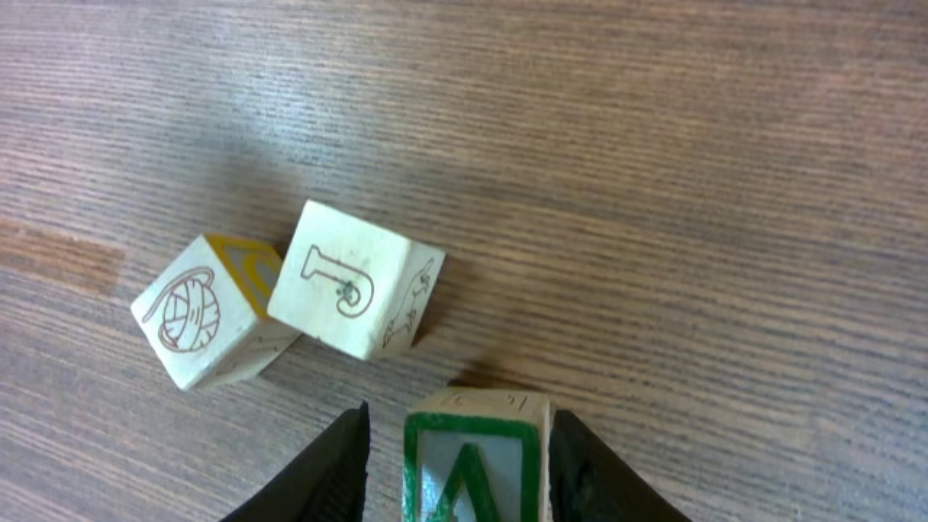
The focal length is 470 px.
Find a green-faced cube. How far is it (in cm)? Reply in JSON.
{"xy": [474, 466], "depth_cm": 8.8}
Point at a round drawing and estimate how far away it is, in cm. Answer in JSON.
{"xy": [192, 305], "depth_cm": 11.9}
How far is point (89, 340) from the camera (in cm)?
16.4
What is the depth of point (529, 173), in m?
0.132
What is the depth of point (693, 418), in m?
0.116
